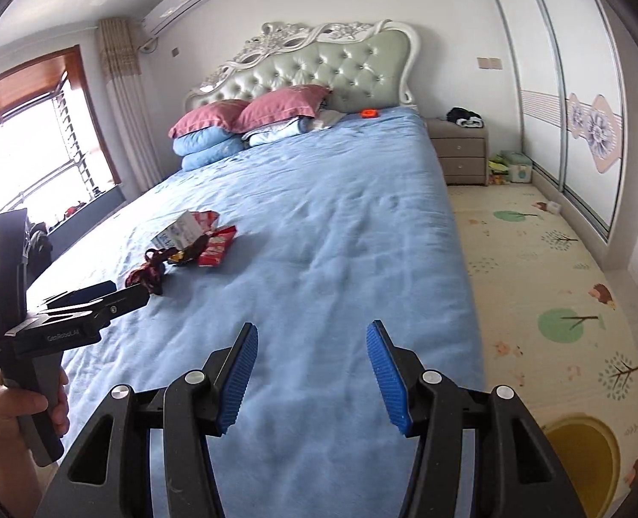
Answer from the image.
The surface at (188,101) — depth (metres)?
roughly 1.981 m
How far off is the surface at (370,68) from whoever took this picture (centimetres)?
roughly 146.4 cm
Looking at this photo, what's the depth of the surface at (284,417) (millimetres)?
roughly 161 mm
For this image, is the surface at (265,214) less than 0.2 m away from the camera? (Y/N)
N
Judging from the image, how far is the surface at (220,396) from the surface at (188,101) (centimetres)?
roughly 276.2 cm
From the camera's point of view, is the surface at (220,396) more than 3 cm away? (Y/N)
Y
